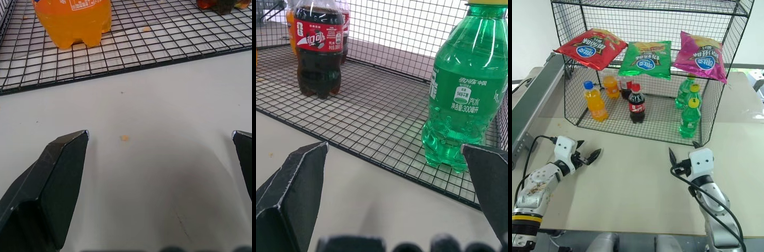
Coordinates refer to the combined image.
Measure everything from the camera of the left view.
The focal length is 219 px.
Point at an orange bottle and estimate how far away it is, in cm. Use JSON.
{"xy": [74, 18], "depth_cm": 16.4}
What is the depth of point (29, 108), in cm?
14.7
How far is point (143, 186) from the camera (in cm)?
10.4
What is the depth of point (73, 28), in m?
0.171
